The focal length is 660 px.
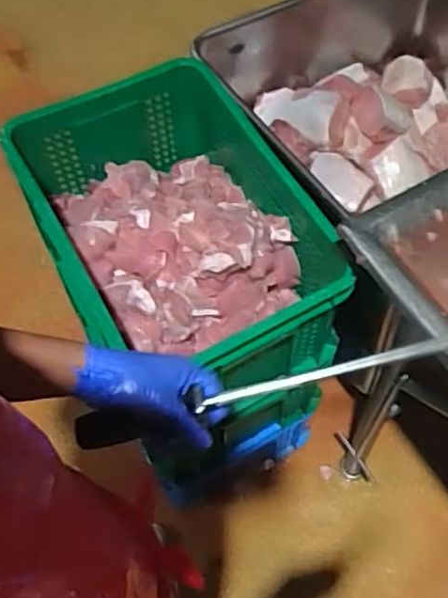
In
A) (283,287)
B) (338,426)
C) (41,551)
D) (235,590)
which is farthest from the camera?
(338,426)

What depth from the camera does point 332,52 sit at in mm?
1556

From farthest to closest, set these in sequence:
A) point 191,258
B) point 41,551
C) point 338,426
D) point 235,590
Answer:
point 338,426, point 235,590, point 191,258, point 41,551

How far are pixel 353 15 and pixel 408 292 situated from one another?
1.043m

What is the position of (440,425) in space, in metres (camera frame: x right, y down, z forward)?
(0.486, 0.283, 1.454)

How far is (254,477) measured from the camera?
5.229 feet

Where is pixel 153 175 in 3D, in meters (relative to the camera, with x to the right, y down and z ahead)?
(-0.129, -0.232, 1.260)

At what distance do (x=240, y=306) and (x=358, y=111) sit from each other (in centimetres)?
62.7

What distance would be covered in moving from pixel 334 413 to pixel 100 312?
0.807 metres

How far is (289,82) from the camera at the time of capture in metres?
1.541

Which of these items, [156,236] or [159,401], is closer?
[159,401]

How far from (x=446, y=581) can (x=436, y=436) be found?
0.309 m

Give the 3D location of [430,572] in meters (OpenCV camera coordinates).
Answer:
(0.457, 0.601, 1.437)

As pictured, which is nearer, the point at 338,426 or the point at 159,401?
the point at 159,401

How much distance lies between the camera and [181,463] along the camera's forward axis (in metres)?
1.151

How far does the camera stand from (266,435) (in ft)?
4.432

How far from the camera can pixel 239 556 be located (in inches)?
57.52

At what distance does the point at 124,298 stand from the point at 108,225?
5.01 inches

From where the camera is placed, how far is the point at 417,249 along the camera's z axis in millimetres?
858

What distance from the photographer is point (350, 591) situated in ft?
4.702

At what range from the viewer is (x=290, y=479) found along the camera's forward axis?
154.7 cm

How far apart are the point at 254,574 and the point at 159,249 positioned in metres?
0.808

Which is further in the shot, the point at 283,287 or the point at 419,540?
the point at 419,540
